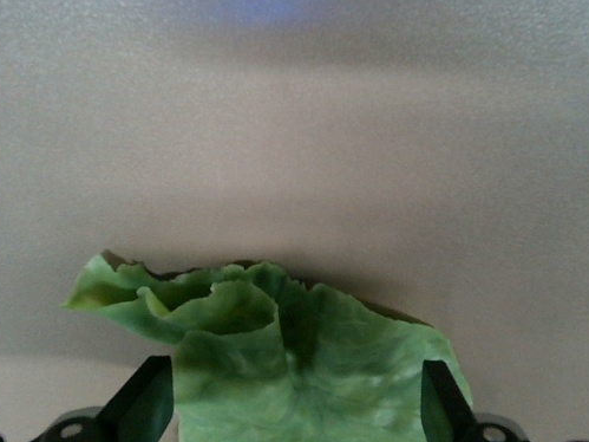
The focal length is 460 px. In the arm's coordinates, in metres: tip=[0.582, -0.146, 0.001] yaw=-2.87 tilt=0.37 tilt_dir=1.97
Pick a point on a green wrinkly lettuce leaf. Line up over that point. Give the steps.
Green wrinkly lettuce leaf: pixel (296, 381)
Where the gripper would land: (297, 385)
Gap right in the image ~ 0.000 m
Gap up in the image ~ 0.010 m
Image right, in the arm's axes = (cos(yaw), sin(yaw)) = (cos(-2.87), sin(-2.87)) = (-0.963, -0.268)
Image up, in the arm's axes = (-sin(yaw), cos(yaw)) = (0.268, -0.963)
Move = gap right * image right + gap up * image up = 0.000 * (-0.963, -0.268) + 0.010 * (0.268, -0.963) = (0.003, -0.010) m
New position = tip + move = (0.582, -0.146) + (0.003, -0.010) = (0.585, -0.156) m
Distance to move = sqrt(0.003**2 + (-0.010)**2) = 0.010 m
Lined up to begin with (within 0.02 m)? 0.010 < 0.02, so yes
